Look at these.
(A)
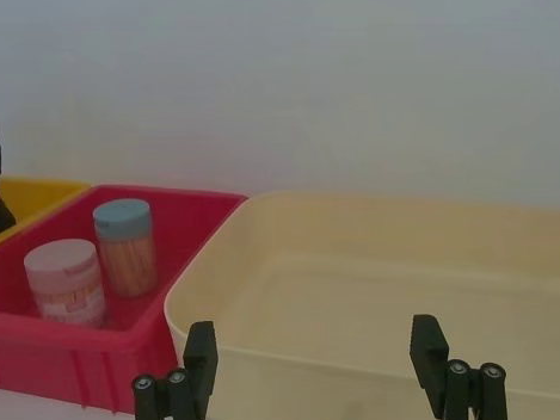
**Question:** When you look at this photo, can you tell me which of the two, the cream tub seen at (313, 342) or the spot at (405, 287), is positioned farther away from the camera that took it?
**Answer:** The spot at (405, 287) is deeper.

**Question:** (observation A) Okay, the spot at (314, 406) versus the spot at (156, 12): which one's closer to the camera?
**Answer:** the spot at (314, 406)

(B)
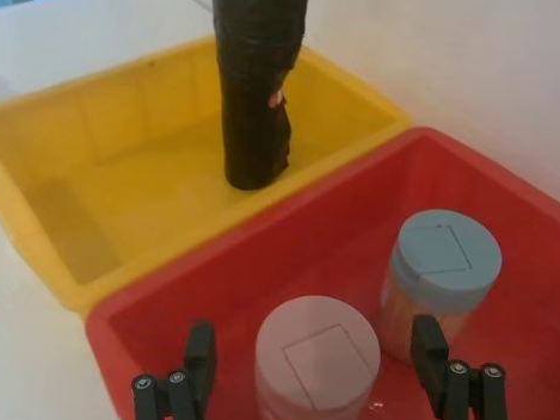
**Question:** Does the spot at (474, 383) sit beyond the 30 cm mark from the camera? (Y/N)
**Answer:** N

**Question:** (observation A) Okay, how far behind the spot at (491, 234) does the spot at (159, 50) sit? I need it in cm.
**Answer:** Just about 9 cm.

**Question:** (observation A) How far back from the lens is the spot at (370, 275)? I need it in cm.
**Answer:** Estimated at 46 cm.

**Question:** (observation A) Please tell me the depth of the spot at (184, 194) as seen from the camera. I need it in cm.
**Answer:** Maybe 51 cm.

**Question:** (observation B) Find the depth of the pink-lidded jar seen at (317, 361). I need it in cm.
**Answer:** Close to 18 cm.

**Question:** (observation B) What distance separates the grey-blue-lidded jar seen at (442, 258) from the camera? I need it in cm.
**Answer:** About 22 cm.

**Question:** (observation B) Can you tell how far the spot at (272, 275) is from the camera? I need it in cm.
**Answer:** I'd estimate 28 cm.

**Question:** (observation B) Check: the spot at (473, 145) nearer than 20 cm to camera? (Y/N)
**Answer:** N

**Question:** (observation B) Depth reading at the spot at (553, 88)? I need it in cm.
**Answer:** 30 cm.

